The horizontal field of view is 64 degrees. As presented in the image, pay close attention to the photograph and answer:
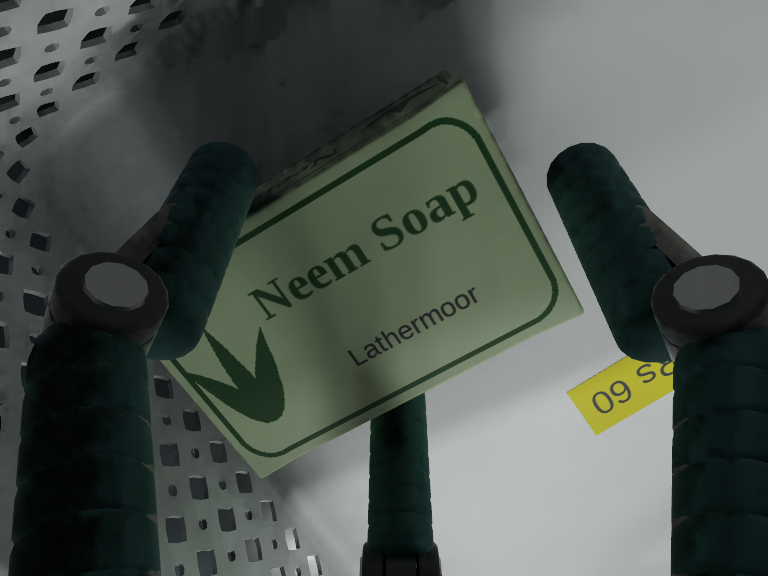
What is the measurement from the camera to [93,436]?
0.065 meters

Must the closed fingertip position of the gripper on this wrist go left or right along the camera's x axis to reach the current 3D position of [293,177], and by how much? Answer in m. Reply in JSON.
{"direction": "left", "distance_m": 0.022}

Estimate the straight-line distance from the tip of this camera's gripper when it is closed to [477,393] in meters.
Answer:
0.081

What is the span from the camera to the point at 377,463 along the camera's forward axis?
0.453ft

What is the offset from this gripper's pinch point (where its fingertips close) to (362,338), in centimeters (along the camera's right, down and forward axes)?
(-0.8, 1.3, 0.0)

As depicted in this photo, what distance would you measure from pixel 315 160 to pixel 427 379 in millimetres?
53

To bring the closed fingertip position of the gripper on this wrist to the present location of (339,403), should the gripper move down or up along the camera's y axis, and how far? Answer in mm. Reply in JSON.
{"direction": "down", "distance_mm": 28}

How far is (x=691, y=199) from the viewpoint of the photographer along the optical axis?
0.177 m

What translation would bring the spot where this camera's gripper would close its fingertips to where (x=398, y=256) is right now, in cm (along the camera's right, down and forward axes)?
(-0.1, -0.4, -0.7)

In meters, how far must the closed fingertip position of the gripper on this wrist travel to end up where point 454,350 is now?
0.019

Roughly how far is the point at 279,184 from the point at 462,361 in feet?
0.177

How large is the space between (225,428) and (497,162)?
8.3 cm

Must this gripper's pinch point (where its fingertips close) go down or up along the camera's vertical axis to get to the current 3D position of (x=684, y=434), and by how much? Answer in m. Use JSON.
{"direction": "down", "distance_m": 0.019}

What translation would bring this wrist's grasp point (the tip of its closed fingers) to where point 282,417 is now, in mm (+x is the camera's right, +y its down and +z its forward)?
(-26, 31, 8)

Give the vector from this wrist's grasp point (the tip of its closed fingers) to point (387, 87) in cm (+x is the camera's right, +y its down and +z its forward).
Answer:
(-0.3, -5.1, 3.4)

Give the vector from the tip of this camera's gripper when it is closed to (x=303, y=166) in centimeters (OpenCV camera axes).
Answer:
(-2.1, -2.3, -0.1)

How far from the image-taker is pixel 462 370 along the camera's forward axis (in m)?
0.133

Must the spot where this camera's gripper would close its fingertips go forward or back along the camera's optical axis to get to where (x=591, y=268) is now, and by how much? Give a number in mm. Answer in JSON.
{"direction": "back", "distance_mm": 32}

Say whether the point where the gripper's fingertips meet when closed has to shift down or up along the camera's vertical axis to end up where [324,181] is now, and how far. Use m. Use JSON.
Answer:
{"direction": "up", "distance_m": 0.018}

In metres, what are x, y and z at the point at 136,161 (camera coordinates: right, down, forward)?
(-0.068, -0.035, 0.169)
